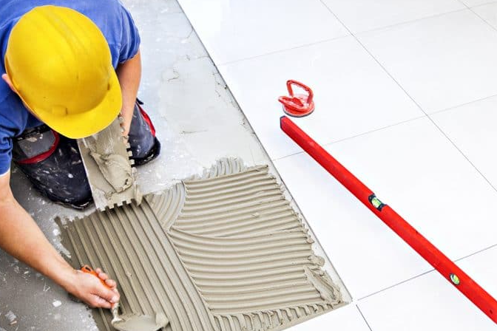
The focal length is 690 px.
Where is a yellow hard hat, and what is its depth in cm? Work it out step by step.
Pixel: (63, 71)
Endpoints: (28, 12), (99, 130)
Size in the image = √((99 - 28)² + (130 - 12)²) = 138 px
Physical size ≈ 28.7 cm
Distance from the camera = focal length · physical size / size in the image = 690 · 28.7 / 138 = 143.5 cm
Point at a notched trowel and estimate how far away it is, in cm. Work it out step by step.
Pixel: (110, 167)
Endpoints: (101, 131), (118, 206)
Size in the image = √((118 - 101)² + (206 - 131)²) = 77 px
Physical size ≈ 20.8 cm
Distance from the camera = focal length · physical size / size in the image = 690 · 20.8 / 77 = 186.4 cm
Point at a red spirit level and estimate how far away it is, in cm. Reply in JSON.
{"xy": [399, 225], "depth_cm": 182.5}
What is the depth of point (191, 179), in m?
1.997
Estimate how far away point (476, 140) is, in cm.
215.8
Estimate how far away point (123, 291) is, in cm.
173.9
